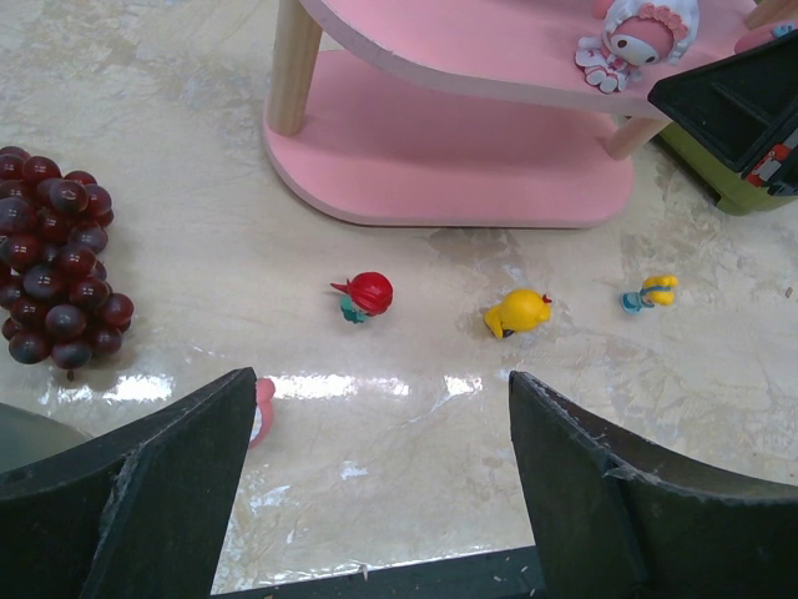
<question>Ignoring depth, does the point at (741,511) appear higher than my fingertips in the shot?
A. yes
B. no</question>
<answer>B.</answer>
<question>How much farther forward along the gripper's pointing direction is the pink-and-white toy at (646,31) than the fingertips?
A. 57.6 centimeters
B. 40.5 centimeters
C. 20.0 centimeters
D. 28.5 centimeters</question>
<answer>C.</answer>
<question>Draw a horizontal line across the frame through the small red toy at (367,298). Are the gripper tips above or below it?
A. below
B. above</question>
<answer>A.</answer>
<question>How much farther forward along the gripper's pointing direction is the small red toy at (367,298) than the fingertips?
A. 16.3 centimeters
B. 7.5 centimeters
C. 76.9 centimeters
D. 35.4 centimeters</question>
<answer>A.</answer>
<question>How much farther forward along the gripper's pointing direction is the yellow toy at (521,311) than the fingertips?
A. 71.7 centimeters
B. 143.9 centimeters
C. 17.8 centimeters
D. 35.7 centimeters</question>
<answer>C.</answer>
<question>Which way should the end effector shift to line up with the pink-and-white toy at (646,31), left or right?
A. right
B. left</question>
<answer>A.</answer>
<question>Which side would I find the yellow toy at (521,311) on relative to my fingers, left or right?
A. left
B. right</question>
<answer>B.</answer>
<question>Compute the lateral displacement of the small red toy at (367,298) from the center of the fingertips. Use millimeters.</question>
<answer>left: 20 millimeters</answer>
